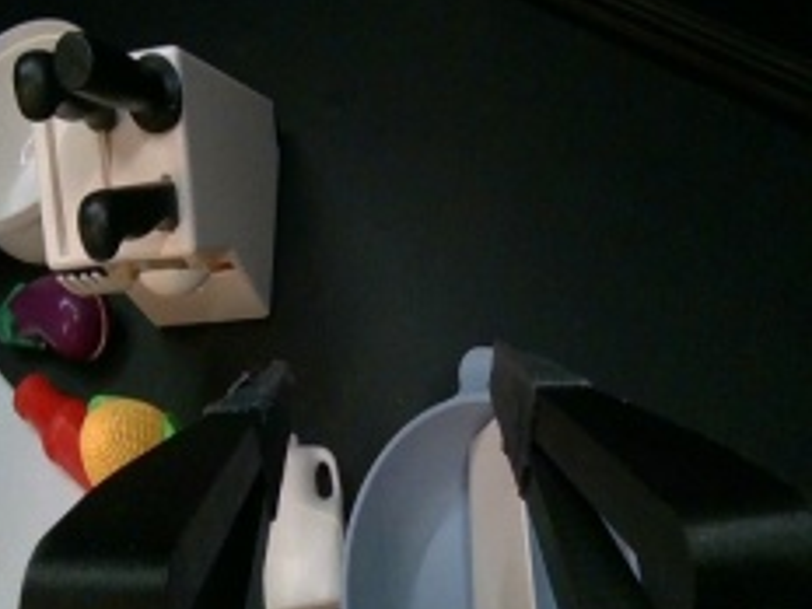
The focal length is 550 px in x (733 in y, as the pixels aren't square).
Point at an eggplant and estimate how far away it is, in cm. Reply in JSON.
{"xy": [61, 313], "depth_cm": 36.6}
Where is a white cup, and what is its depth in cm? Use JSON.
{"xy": [302, 537], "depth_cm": 29.2}
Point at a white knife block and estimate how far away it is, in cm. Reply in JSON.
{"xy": [166, 166], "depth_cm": 25.9}
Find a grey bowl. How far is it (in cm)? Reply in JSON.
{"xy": [442, 586], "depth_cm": 28.9}
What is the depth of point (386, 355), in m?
0.345
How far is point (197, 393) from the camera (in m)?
0.362
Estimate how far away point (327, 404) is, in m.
0.342
